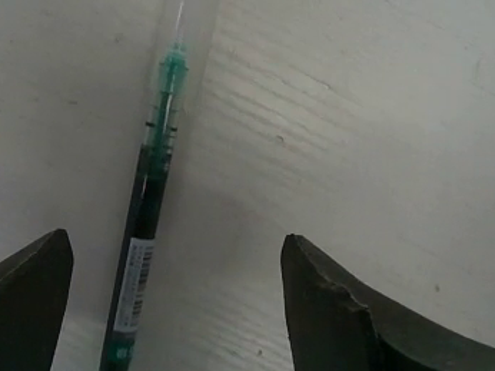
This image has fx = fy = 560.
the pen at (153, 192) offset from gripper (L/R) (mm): left 7
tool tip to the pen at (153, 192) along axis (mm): 22
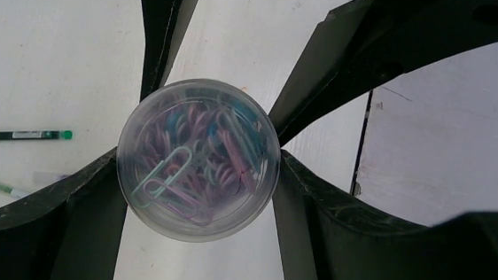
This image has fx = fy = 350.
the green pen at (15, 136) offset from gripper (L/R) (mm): left 204
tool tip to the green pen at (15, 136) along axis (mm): 131
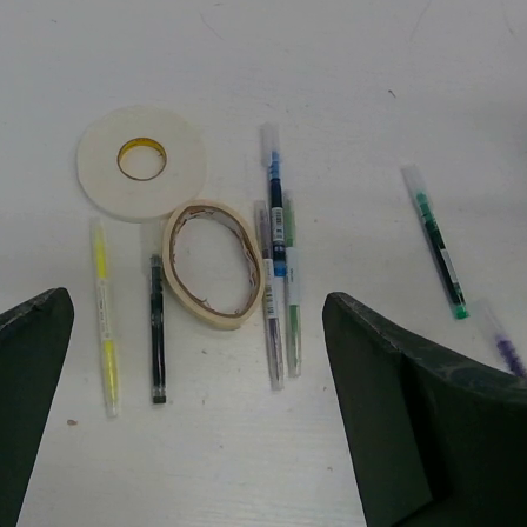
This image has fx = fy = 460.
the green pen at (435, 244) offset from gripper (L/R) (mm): right 194
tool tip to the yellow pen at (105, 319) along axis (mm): 95
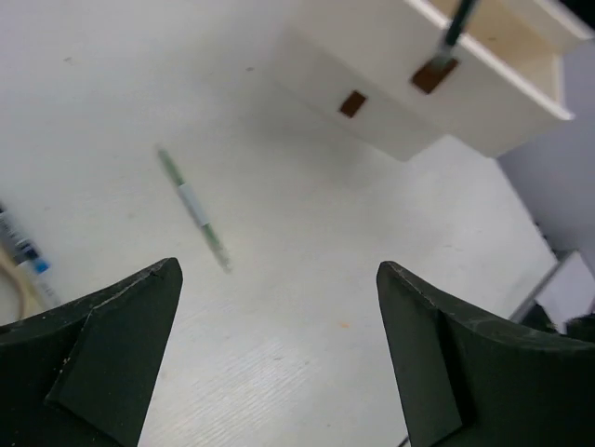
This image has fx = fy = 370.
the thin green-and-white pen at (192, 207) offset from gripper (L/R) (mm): left 98
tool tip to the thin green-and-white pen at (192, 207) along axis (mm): 176
